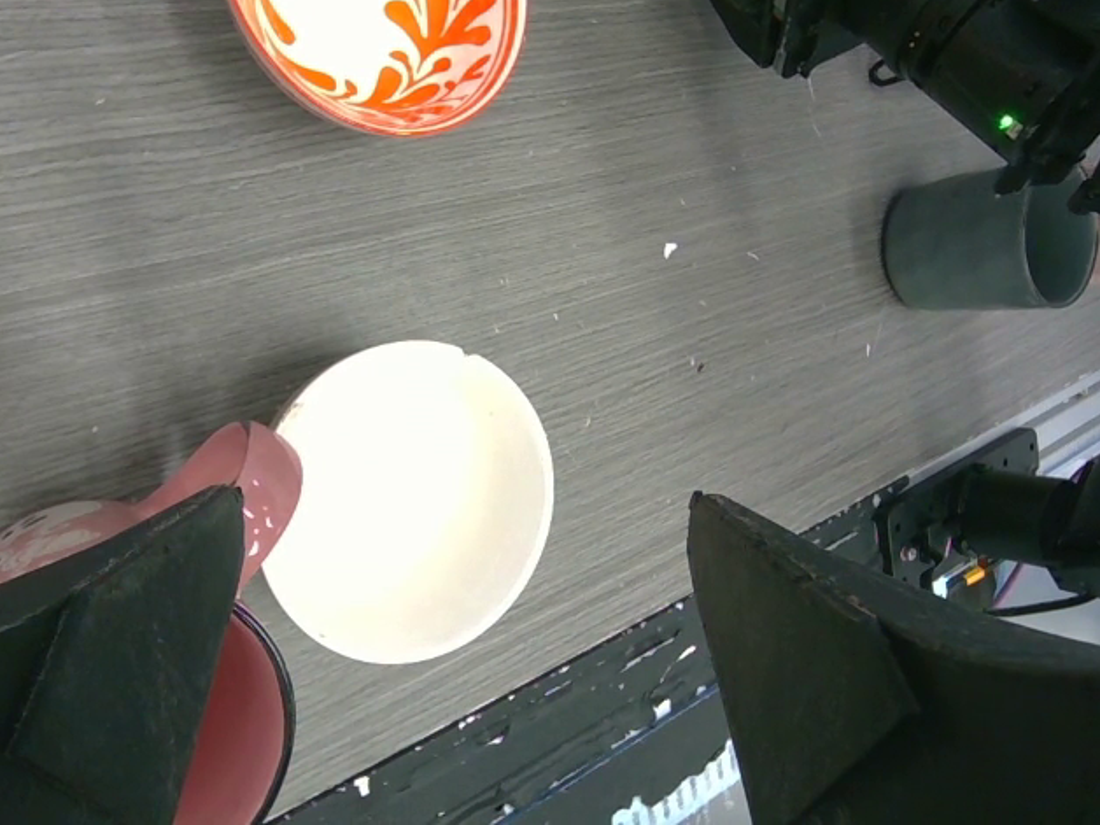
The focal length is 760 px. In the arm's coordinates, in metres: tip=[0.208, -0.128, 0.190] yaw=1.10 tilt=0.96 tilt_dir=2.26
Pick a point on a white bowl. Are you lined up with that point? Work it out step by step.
White bowl: pixel (401, 563)
Going straight down, the gripper lands at: (251, 447)
Error right in the picture ≈ 0.054 m
Error up in the picture ≈ -0.048 m
Picture right, in the arm's axes = (cos(yaw), sin(yaw)) = (cos(1.10), sin(1.10)) = (0.454, 0.891)
Picture up, in the arm's axes = (-sin(yaw), cos(yaw)) = (-0.891, 0.454)
Move = error right × picture right + error up × picture up = 0.054 × (0.454, 0.891) + (-0.048) × (-0.891, 0.454) = (0.067, 0.026) m
Target = tip + move = (0.208, -0.128) + (0.067, 0.026) = (0.275, -0.102) m
Length of the move = √(0.067² + 0.026²) = 0.072 m
Lined up (within 0.02 m)? 0.072 ≥ 0.02, so no
